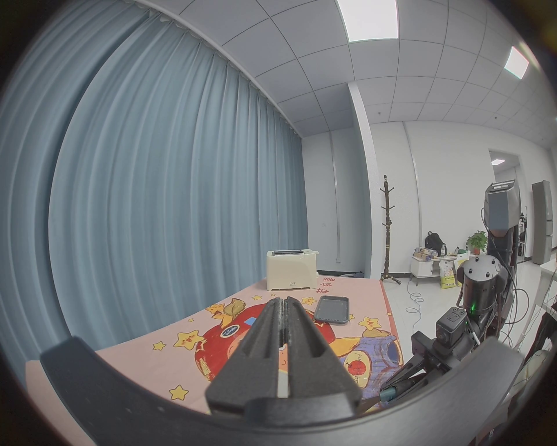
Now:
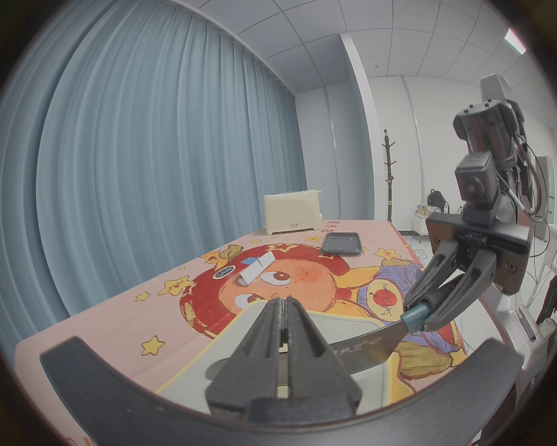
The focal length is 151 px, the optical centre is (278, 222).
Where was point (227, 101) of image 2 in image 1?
[238, 145]
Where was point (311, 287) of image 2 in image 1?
hidden
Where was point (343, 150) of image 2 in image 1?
[344, 193]
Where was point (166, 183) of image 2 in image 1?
[175, 223]
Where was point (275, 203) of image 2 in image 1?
[276, 262]
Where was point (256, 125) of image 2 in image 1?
[264, 169]
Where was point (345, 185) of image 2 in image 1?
[344, 228]
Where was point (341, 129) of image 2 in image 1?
[343, 173]
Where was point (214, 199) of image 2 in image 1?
[218, 241]
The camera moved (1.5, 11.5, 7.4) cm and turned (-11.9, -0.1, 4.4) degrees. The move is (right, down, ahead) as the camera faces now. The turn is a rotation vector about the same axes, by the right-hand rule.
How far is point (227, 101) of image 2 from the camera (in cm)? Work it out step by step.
In image 1: (238, 145)
Lens distortion: too large to triangulate
Depth ≈ 111.3 cm
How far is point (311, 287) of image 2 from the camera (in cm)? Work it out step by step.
In image 1: hidden, so can't triangulate
Depth ≈ 25.4 cm
